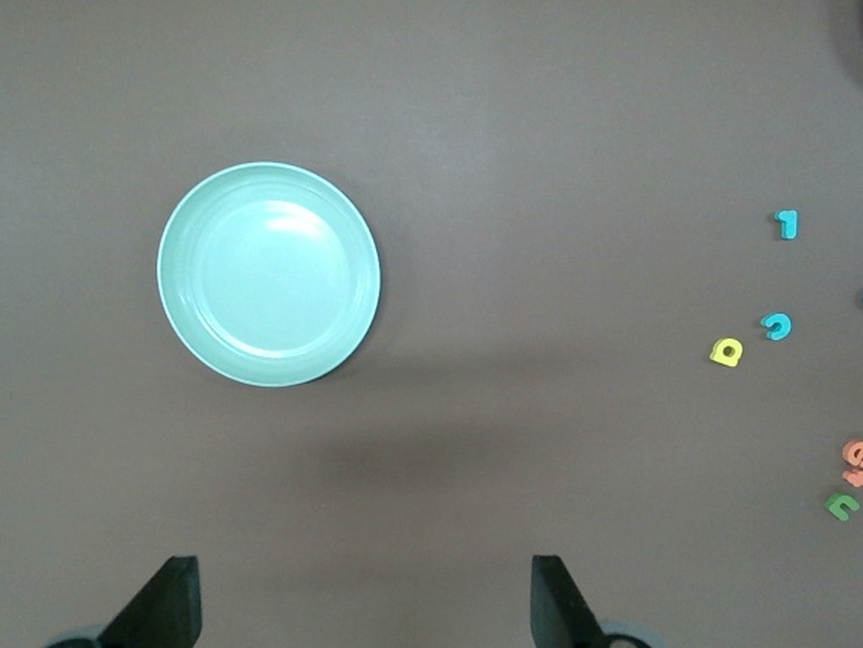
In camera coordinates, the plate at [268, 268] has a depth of 51.5 cm.
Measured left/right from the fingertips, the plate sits 11.3 cm to the left.
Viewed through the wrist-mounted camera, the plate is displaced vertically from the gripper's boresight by 11.0 cm up.
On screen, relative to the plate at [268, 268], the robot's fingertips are lower.
